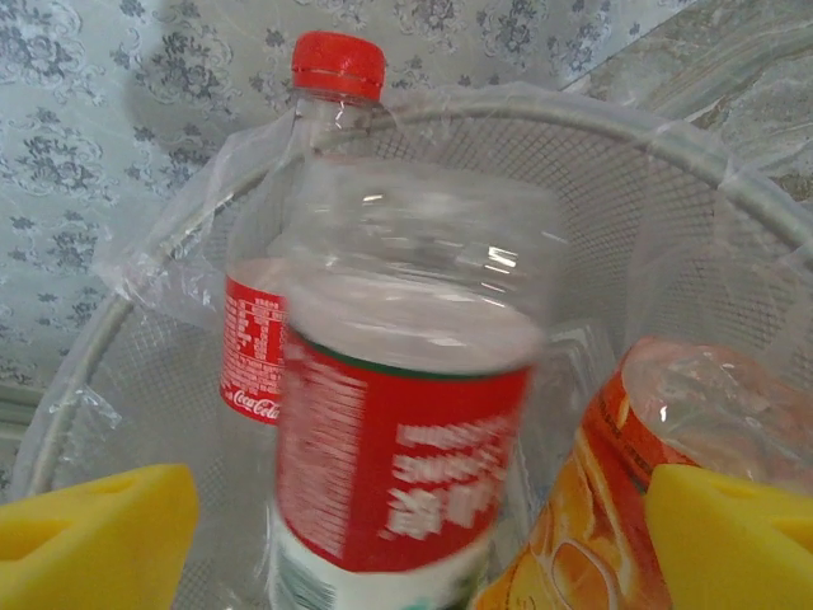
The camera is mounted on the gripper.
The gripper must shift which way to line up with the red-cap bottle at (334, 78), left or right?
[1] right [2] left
[2]
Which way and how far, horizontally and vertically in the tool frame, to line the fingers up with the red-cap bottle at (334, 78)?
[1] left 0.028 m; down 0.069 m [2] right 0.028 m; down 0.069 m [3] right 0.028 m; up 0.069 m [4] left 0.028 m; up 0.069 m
[4]
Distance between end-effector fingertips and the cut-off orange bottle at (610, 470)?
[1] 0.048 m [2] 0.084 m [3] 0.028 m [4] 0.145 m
[1]
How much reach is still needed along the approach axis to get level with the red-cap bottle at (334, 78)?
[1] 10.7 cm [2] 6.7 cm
[1]
